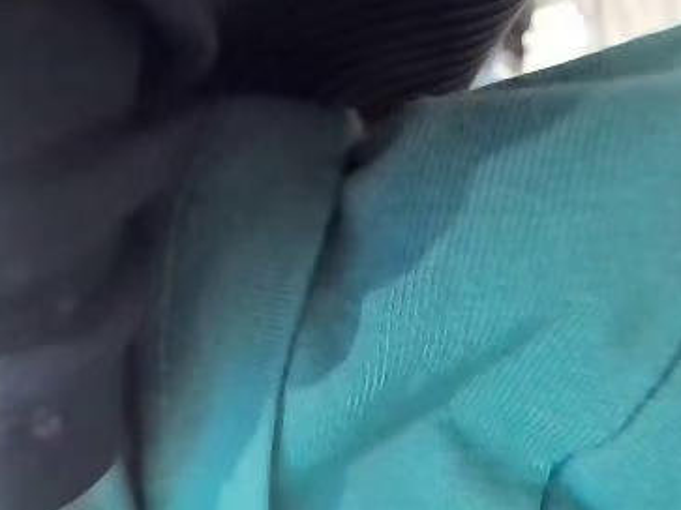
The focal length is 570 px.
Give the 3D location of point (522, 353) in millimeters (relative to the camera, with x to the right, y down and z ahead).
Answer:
(22, 12, 74)

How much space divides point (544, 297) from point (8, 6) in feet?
0.205

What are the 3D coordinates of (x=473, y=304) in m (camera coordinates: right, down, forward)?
(0.016, 0.006, 0.071)

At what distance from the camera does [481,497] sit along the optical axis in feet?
0.243

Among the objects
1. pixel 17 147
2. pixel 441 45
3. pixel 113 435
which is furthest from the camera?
pixel 441 45

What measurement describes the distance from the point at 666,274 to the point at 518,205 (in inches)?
0.78

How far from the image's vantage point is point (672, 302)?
7.5 cm

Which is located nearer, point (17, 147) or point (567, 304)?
point (17, 147)

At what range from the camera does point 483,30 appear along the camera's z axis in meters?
0.167

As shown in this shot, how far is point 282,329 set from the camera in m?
0.070

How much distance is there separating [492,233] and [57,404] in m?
0.053

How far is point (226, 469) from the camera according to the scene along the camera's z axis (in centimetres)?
7.1

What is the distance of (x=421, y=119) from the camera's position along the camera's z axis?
0.073m

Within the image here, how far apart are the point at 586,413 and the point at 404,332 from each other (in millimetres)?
25

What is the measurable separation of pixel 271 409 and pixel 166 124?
0.119 ft

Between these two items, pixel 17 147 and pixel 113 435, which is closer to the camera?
pixel 17 147

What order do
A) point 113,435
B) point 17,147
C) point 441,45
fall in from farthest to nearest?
point 441,45
point 113,435
point 17,147

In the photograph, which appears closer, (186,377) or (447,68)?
(186,377)

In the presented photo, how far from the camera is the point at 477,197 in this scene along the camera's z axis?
0.071 meters

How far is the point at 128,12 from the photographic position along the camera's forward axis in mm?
50

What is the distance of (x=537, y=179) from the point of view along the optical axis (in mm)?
72

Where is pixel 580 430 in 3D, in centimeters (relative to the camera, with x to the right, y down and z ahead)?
(3.0, 2.2, 7.5)
